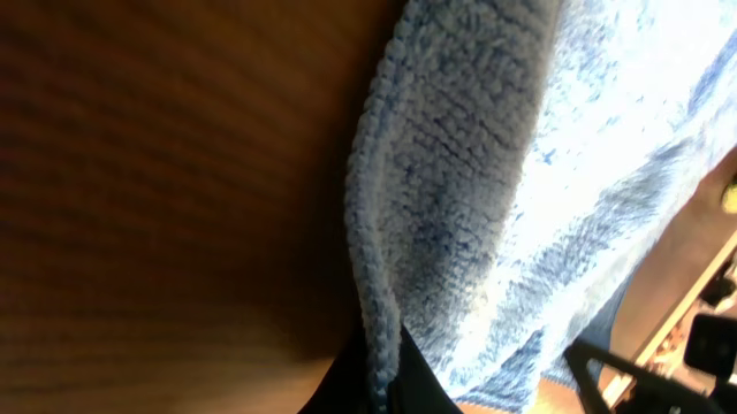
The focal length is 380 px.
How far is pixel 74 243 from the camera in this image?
1.87 inches

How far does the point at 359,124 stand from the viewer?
67 millimetres

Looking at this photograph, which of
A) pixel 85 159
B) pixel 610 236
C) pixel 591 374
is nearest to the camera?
pixel 85 159

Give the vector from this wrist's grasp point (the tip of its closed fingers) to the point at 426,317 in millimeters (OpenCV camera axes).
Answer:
(17, -2, 14)

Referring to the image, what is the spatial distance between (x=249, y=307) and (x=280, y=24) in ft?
0.16

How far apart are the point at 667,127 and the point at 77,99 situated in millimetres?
191

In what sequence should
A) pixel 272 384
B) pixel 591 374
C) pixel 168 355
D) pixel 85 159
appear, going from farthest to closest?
pixel 591 374, pixel 272 384, pixel 168 355, pixel 85 159

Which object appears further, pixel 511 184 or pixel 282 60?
pixel 511 184

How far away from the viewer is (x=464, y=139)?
8.3cm

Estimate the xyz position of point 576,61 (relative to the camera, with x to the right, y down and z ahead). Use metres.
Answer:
(0.054, -0.039, 0.098)

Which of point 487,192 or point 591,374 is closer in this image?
point 487,192

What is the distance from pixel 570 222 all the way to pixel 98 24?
155 millimetres

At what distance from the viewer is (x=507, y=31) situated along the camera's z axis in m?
0.07

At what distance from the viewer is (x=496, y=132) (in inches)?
3.42

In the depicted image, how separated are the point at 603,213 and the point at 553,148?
63 mm

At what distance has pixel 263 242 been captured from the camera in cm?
6.6

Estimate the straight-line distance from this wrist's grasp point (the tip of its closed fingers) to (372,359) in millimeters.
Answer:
24

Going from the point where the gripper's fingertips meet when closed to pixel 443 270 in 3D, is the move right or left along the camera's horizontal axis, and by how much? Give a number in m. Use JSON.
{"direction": "right", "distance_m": 0.021}

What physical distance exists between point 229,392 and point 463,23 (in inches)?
3.49

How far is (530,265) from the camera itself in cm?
14.8

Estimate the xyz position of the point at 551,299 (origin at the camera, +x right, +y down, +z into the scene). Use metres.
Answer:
(0.076, 0.039, 0.159)

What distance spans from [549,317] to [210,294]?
152mm

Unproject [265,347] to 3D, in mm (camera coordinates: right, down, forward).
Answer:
(-23, 30, 80)

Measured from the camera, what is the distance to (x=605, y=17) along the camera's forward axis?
0.10 metres

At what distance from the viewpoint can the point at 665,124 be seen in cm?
15.0

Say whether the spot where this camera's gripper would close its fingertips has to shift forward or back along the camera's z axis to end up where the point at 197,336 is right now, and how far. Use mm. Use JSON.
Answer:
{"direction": "back", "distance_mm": 28}

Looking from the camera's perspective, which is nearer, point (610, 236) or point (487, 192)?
point (487, 192)
